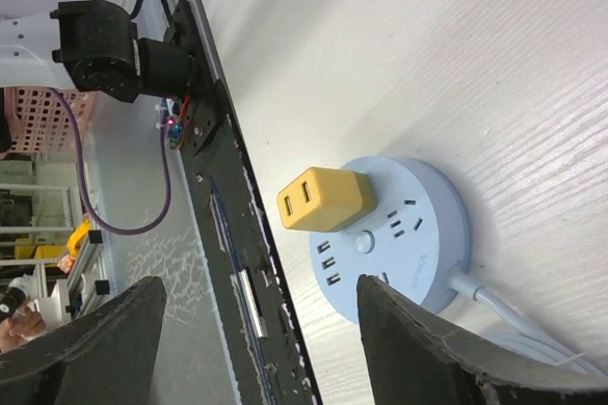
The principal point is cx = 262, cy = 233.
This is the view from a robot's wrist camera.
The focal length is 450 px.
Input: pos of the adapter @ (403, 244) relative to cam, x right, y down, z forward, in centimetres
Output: (8.1, 0.7, 25.8)
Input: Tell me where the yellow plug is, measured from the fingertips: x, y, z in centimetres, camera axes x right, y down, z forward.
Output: (3.8, -3.5, 10.1)
